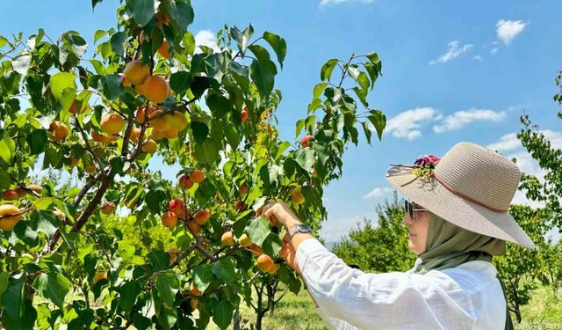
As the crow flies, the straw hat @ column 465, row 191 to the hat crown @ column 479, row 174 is 0.05 metres.
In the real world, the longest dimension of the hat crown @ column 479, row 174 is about 0.20 metres.
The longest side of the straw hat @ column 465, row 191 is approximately 0.38 metres.
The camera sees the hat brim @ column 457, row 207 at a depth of 1.78 metres.
